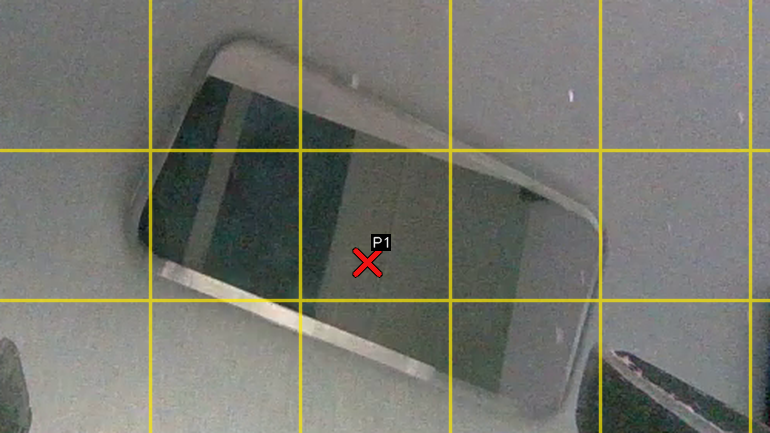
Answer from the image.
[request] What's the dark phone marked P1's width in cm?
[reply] Approximately 8 cm
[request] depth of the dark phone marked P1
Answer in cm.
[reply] Approximately 19 cm
